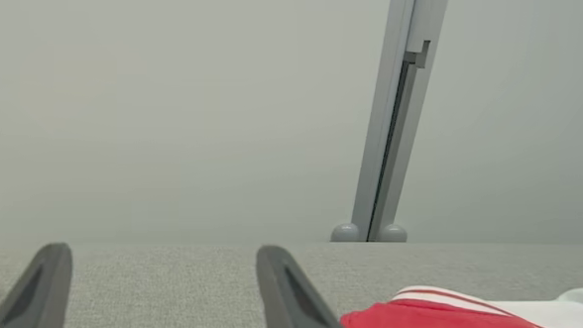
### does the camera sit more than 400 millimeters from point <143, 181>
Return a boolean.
true

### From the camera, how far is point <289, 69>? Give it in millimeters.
671

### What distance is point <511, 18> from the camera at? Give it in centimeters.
70.1

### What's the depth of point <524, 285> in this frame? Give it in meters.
0.395

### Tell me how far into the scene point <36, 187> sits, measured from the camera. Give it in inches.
25.8

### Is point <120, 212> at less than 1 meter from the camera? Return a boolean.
true

